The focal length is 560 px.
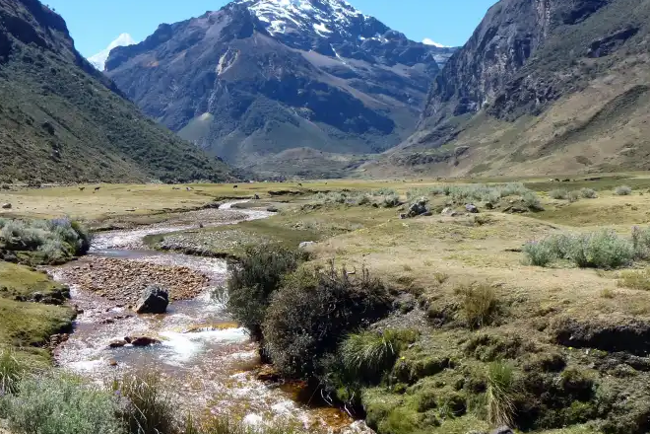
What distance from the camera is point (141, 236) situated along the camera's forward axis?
4266 centimetres

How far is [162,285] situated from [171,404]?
54.6ft

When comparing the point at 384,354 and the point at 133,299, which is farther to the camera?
the point at 133,299

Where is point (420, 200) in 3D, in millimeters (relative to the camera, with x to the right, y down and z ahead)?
(6495, -1100, 39356)

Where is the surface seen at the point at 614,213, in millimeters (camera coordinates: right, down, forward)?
(15121, -159, 30868)

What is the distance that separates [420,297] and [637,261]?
22.8 feet

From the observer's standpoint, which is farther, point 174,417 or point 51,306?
point 51,306

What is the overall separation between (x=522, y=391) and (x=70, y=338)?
13.6 metres

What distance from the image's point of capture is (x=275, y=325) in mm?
15139

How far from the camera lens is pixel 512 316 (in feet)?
41.6

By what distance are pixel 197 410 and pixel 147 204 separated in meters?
59.3

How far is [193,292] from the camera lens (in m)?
24.1

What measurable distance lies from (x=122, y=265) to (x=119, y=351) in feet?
46.6

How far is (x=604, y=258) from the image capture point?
16.5m

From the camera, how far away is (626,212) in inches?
1208

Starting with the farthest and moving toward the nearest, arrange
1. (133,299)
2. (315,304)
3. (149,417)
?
(133,299) > (315,304) > (149,417)

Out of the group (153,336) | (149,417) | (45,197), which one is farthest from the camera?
(45,197)

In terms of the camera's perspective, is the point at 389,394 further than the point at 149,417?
Yes

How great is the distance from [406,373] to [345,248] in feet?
30.5

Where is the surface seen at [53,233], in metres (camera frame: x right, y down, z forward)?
(-16.51, 0.99, 32.95)

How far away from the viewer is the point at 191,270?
94.7ft

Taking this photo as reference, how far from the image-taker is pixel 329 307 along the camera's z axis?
14.8 meters

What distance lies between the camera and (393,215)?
4258 centimetres
